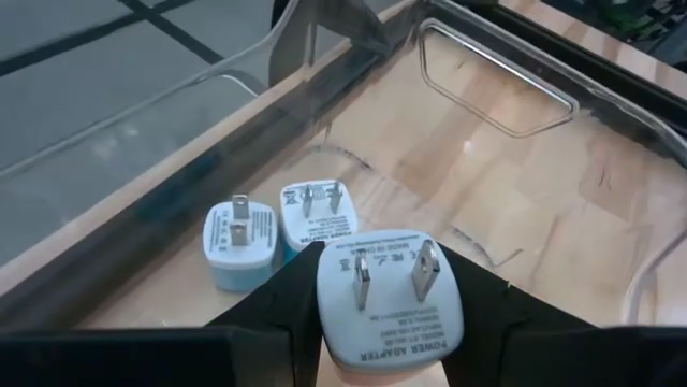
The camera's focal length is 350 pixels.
Find a white power adapter and give the pixel. column 389, row 296
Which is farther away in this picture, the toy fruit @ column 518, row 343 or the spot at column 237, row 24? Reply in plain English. I don't see the toy fruit anywhere in the frame.
Is the spot at column 339, row 120 less than 600 mm out from the lens? Return a boolean. True
